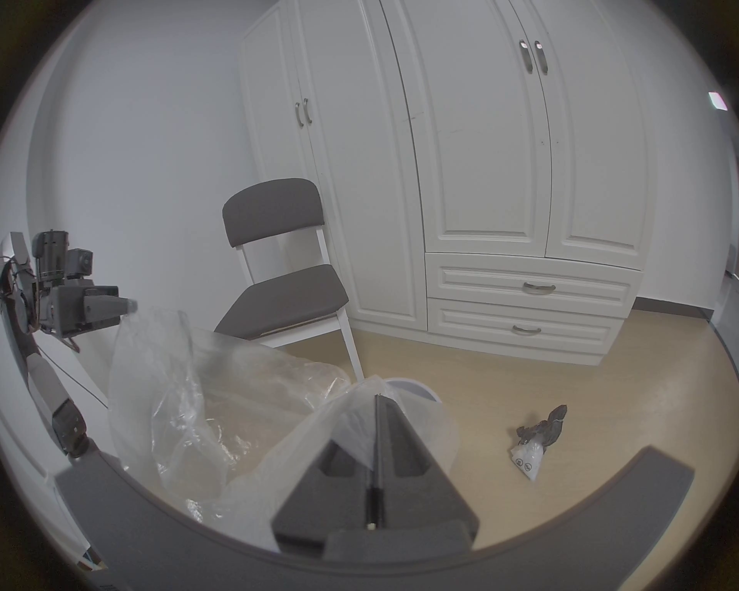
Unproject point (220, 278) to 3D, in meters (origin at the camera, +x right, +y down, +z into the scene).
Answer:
(-0.830, -0.101, 0.952)

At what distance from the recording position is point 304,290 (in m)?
0.592

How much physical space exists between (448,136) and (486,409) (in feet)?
2.853

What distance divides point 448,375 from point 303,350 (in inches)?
28.16

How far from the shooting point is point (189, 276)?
791mm

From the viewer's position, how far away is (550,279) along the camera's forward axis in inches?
19.96

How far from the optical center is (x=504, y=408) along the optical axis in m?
0.547

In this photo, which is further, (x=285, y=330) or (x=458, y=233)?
(x=458, y=233)

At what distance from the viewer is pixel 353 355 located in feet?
1.986

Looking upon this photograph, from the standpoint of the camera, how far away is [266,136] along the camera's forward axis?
71.3 centimetres

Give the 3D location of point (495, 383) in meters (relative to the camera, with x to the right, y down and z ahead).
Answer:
(0.474, 0.328, 0.644)

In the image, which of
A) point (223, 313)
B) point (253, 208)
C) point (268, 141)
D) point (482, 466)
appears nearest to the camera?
point (482, 466)

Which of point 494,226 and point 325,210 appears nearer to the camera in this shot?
point 494,226

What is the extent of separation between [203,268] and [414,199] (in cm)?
106.3

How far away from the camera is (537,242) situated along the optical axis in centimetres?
48.6

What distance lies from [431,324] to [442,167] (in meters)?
0.604

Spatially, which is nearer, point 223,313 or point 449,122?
point 449,122

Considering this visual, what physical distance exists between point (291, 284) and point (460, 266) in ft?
1.902

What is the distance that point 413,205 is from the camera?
62.0 cm

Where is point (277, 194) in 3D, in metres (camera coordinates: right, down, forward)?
(-0.344, -0.379, 0.656)

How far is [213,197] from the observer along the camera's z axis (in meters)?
0.815

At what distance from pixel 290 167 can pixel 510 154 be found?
2.732ft

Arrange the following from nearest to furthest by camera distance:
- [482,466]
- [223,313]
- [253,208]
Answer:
[482,466] < [253,208] < [223,313]
